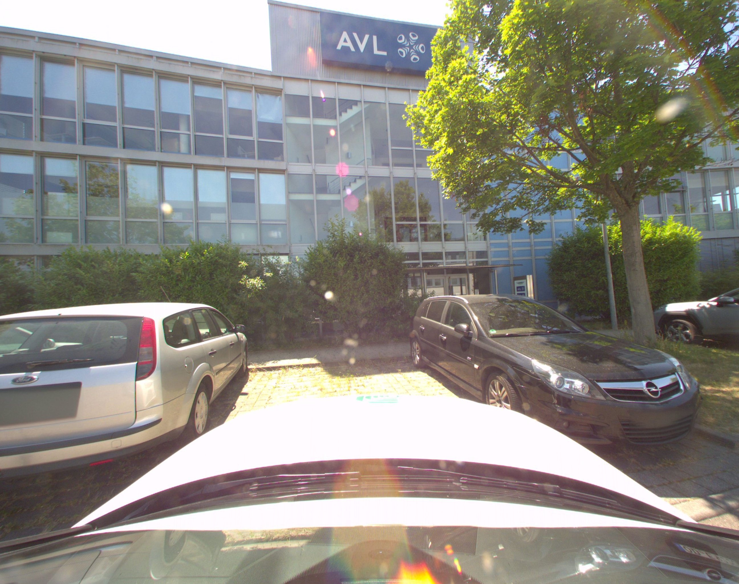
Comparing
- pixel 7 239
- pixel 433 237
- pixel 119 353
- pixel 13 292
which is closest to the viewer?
pixel 119 353

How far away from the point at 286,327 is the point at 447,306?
5239 millimetres

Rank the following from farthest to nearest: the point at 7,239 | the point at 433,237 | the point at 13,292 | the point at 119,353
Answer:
1. the point at 433,237
2. the point at 7,239
3. the point at 13,292
4. the point at 119,353

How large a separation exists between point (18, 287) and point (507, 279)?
56.8 ft

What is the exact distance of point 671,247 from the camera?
9.64m

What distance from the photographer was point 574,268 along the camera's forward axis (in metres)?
11.0

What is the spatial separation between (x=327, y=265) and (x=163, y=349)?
6.05m

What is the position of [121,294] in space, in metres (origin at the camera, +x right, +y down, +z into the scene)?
(-6.96, 0.11, 7.59)

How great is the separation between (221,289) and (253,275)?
1.00 m

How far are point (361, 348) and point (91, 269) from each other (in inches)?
297

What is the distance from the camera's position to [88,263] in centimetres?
751

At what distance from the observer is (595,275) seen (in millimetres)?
10166

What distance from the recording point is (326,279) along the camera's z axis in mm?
8255

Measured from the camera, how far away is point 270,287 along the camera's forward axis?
317 inches

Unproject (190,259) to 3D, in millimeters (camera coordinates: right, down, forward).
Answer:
(-4909, -817, 7356)

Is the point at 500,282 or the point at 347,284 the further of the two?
the point at 500,282

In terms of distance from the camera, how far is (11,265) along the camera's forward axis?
730cm

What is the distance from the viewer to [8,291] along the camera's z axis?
23.0 ft

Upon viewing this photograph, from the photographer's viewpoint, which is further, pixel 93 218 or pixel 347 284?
pixel 93 218

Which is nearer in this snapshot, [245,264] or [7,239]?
[245,264]

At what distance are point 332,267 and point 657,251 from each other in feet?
37.1

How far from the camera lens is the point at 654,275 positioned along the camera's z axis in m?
9.82

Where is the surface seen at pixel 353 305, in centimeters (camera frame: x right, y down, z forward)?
(-63, 46, 845)
